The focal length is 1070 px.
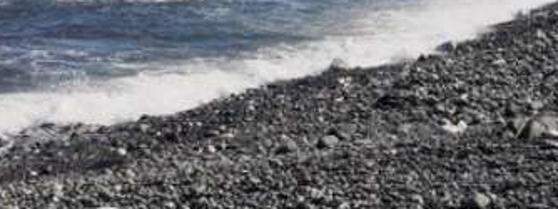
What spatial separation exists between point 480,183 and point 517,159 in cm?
72

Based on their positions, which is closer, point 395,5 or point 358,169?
point 358,169

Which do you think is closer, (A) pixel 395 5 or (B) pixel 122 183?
(B) pixel 122 183

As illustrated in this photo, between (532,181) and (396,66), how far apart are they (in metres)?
7.51

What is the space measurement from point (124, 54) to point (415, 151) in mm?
9424

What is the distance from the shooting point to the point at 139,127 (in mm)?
12363

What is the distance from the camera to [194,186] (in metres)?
8.94

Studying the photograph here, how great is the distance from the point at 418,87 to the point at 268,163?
353 cm

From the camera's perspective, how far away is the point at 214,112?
12.8 meters

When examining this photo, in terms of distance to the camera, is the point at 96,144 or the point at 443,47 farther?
the point at 443,47

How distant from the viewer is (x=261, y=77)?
614 inches

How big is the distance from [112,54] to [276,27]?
177 inches

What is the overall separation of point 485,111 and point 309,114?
2.00 m

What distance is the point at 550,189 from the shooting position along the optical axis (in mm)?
7929

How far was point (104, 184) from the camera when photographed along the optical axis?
937cm

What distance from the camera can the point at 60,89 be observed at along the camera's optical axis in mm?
14646

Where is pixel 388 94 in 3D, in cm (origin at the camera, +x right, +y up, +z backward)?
(128, 12, -1242)

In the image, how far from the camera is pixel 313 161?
9.55 meters

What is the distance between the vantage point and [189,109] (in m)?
13.5

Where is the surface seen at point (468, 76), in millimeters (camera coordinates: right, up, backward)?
(2366, 352, -13243)

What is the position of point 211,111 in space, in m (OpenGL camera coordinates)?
(-0.81, -0.08, -13.00)

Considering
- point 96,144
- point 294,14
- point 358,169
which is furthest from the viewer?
point 294,14

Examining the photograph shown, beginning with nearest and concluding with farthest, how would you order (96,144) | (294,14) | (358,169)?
1. (358,169)
2. (96,144)
3. (294,14)
